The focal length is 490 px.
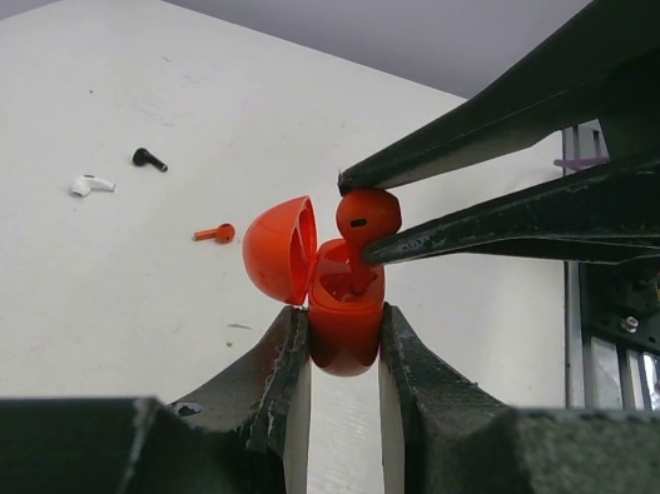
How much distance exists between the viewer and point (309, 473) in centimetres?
27.6

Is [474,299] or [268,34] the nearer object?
[474,299]

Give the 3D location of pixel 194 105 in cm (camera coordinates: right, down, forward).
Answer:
(-14.8, -15.5, 54.4)

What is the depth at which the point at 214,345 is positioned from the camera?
0.327m

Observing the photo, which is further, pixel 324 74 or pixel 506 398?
pixel 324 74

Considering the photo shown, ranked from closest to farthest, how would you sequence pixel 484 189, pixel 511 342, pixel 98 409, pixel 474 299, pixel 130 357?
pixel 98 409 < pixel 130 357 < pixel 511 342 < pixel 474 299 < pixel 484 189

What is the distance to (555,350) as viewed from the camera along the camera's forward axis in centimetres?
37.5

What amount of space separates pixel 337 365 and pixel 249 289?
242 millimetres

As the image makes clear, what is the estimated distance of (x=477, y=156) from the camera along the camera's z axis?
0.393ft

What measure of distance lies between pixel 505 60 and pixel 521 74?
0.647 metres

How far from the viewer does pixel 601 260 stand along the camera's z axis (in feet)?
0.446

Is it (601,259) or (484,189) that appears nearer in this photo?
(601,259)

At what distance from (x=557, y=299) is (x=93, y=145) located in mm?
442

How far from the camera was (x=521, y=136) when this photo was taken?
11.2cm

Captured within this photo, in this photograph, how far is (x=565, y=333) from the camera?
40.0cm

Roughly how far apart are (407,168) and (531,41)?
637 millimetres

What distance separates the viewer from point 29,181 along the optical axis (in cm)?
41.1

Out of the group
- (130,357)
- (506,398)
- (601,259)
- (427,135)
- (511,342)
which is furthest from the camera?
(511,342)

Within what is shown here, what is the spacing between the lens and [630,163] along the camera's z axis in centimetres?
8.8

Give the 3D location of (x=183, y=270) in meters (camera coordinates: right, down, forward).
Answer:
(-0.109, 0.018, 0.370)

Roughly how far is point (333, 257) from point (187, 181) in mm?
340

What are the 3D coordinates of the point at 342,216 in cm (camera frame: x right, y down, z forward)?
(0.3, -0.8, 12.5)

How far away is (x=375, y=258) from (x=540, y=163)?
1.748 ft
